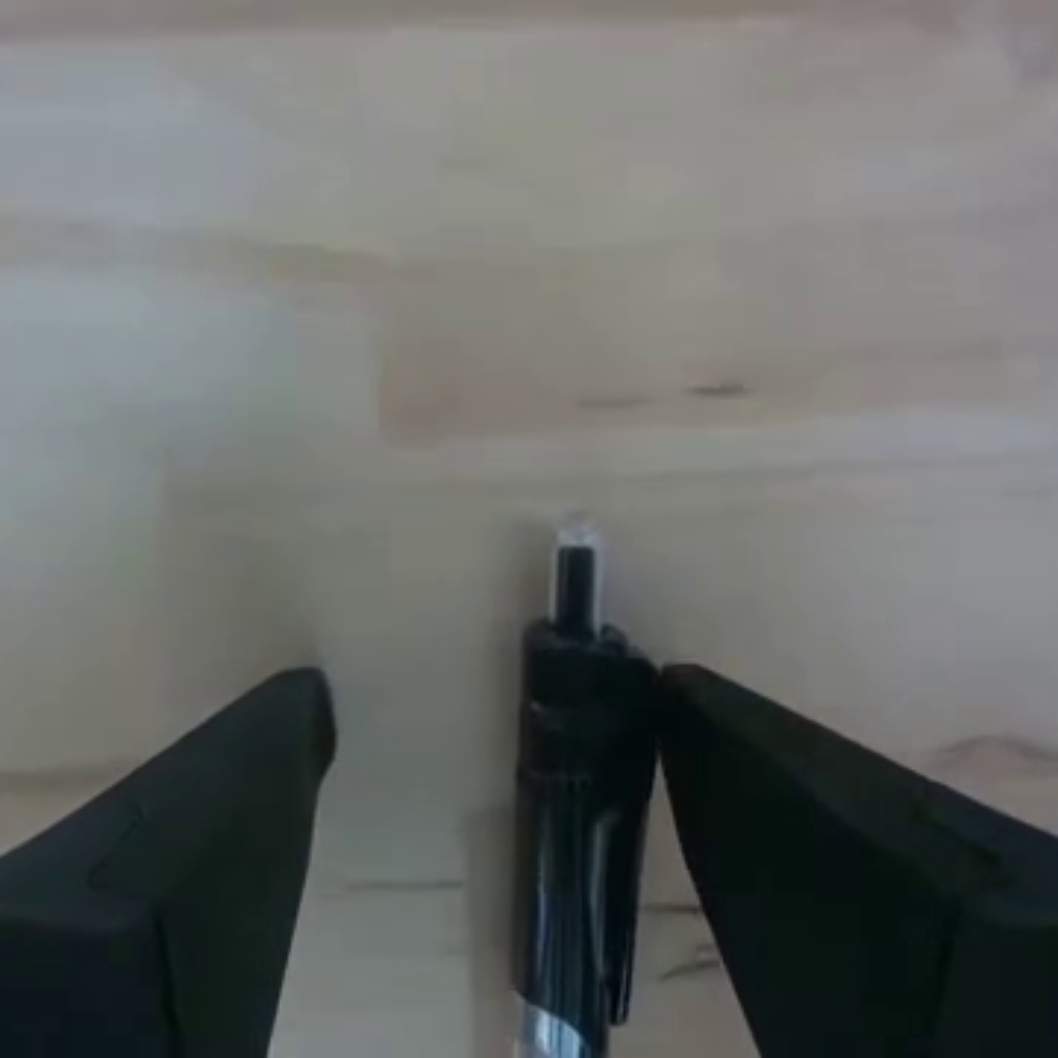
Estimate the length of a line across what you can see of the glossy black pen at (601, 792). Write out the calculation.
Actual size ≈ 1.5 cm
Edges: (515, 791), (650, 794)
Size in the image = √((650 - 515)² + (794 - 791)²) = 135 px
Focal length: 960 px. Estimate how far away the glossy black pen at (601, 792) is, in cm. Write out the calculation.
Distance from the camera = focal length · actual size / size in the image = 960 · 1.5 / 135 = 10.7 cm
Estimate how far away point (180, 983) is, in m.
0.061
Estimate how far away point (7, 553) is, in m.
0.099
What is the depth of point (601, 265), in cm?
9.8
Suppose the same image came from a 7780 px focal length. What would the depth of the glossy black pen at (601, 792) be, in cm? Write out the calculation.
Distance from the camera = focal length · actual size / size in the image = 7780 · 1.5 / 135 = 86.4 cm
